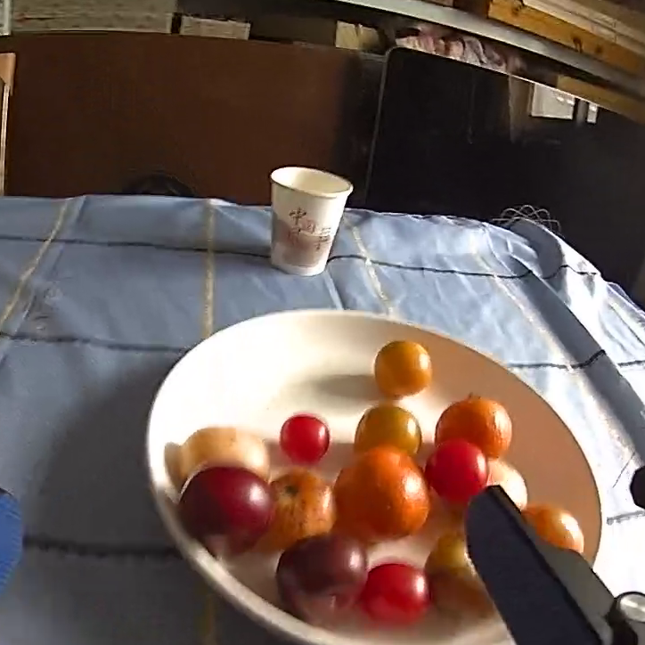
Question: which is tinier in reality, the paper cup or the small orange fruit at pixel (381, 492)?
Answer: small orange fruit

Question: Which way must the white bowl at pixel (273, 367) move to reach the small orange fruit at pixel (381, 492), left or right?
Answer: right

Question: which direction in depth does the white bowl at pixel (273, 367) travel to get to the small orange fruit at pixel (381, 492): farther from the camera or closer to it?
Answer: closer

Question: To head to the white bowl at pixel (273, 367), should the paper cup move down or up in the image?
Answer: down

Question: Could you work out how the paper cup at pixel (306, 198) must move to reach the small orange fruit at pixel (381, 492), in terms of the camera's left/right, up/down and forward/back? Use cm. No need to be exact. Positive means left and up and forward.
Answer: (-1, -19, -21)

